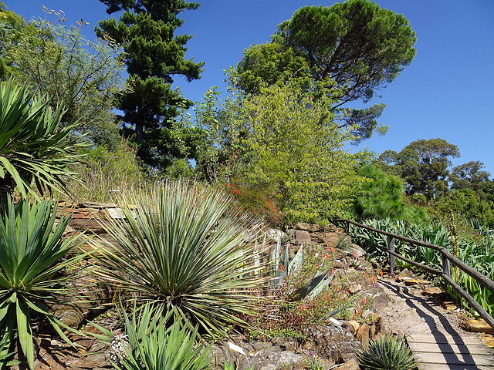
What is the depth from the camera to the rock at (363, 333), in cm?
378.9
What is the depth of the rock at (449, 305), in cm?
495.3
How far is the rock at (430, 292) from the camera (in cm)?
568.8
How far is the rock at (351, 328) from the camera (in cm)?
389.8
